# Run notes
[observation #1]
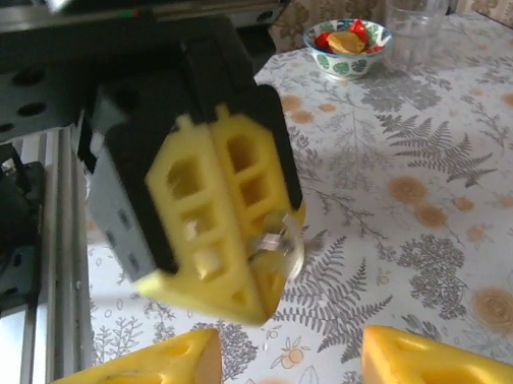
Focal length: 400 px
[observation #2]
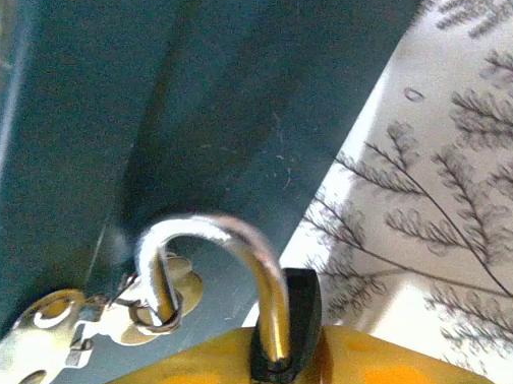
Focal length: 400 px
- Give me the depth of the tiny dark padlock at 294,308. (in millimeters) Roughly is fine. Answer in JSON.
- {"estimate_mm": 82}
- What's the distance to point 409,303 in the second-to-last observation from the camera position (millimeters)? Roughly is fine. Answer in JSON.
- {"estimate_mm": 315}
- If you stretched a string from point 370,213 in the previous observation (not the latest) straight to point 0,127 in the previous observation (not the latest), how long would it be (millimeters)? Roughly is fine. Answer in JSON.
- {"estimate_mm": 335}
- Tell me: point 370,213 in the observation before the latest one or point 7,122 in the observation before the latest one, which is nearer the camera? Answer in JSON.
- {"estimate": "point 7,122 in the observation before the latest one"}
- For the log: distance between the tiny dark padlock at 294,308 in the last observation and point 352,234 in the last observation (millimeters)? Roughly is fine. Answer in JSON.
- {"estimate_mm": 26}
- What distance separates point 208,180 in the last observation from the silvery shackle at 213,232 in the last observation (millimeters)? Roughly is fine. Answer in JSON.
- {"estimate_mm": 11}
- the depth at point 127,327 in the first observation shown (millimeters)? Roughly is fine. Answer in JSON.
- {"estimate_mm": 331}
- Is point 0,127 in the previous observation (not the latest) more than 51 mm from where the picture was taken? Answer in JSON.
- {"estimate": true}
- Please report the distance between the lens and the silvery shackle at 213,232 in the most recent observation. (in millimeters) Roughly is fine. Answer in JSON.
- {"estimate_mm": 70}
